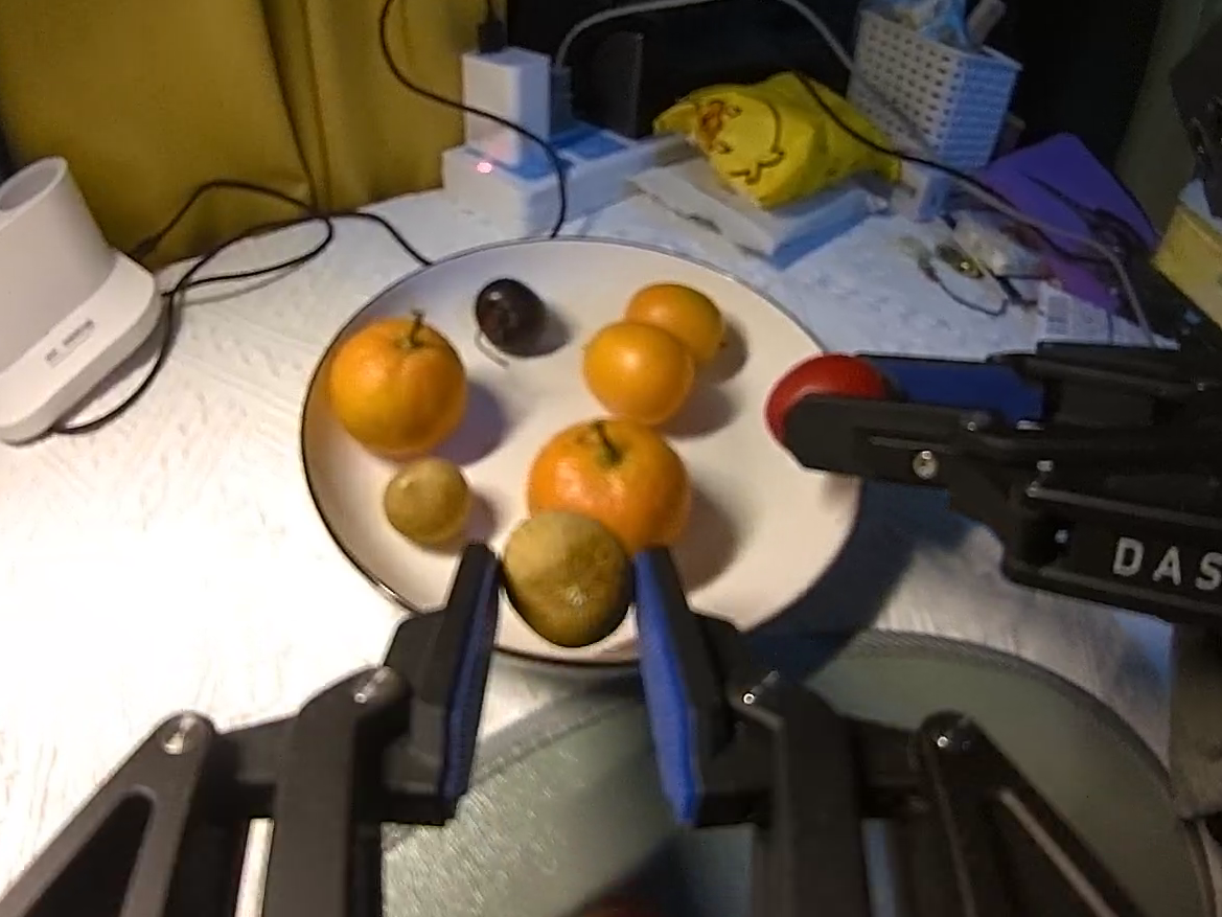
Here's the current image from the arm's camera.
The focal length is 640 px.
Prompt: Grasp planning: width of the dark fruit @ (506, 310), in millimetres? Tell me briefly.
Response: The physical width of the dark fruit @ (506, 310) comes out to 28mm.

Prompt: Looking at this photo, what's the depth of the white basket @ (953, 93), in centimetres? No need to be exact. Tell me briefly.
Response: The distance from the camera to the white basket @ (953, 93) is 33cm.

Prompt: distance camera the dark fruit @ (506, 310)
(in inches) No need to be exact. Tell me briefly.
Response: From the viewpoint of this photo, the dark fruit @ (506, 310) is 9in away.

